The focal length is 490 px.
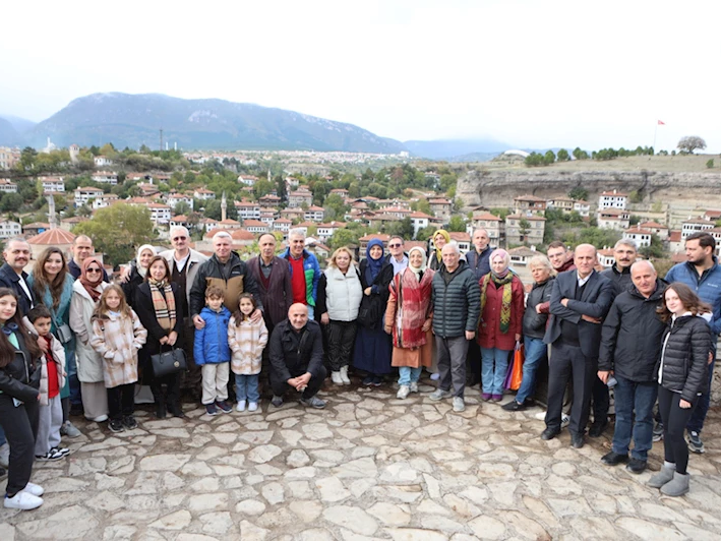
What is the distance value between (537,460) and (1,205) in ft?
235

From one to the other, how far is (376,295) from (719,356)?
9.57ft

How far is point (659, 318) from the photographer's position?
298 cm

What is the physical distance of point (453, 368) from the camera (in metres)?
4.09

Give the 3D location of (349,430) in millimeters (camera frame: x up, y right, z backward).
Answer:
(-1187, -84, -3618)

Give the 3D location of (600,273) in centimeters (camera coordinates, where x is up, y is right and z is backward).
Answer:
(-2, 164, -335)

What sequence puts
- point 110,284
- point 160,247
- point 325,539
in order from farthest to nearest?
point 160,247 → point 110,284 → point 325,539

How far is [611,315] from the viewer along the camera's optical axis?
3.18 m

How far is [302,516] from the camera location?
2570 millimetres

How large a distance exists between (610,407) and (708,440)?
66 cm

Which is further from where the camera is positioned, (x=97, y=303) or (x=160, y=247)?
(x=160, y=247)

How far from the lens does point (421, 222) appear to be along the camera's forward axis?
61809 mm

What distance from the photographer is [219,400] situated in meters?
3.91

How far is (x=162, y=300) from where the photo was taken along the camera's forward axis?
11.9 feet

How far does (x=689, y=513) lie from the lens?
270 cm

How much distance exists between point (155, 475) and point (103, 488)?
0.28 meters

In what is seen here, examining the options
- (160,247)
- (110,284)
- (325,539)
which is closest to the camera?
(325,539)

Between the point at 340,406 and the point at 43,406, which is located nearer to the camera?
the point at 43,406

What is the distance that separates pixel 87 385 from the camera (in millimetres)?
3518

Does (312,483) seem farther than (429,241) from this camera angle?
No

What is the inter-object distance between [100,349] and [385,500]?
7.15ft

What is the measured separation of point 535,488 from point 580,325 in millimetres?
1125

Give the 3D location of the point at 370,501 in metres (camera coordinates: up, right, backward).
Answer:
(-1.28, 0.06, -2.71)
